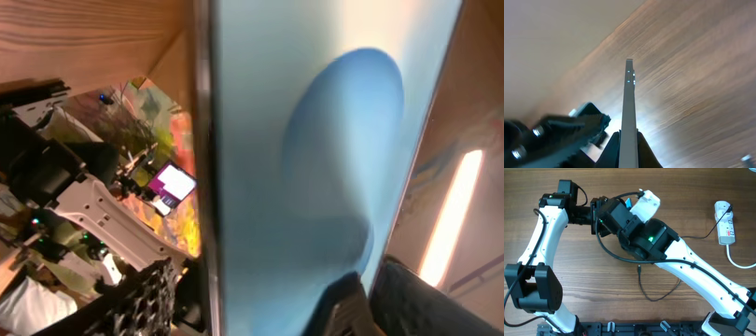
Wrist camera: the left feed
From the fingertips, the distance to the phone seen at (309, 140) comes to 50 mm.
